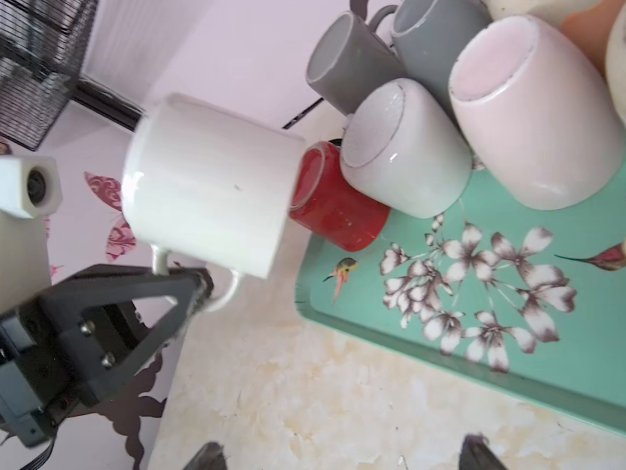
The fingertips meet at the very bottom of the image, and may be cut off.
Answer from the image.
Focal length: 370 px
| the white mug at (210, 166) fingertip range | 15cm |
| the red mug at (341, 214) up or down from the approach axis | down |
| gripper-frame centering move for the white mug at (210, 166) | left by 7cm, up by 4cm |
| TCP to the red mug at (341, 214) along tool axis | 29cm |
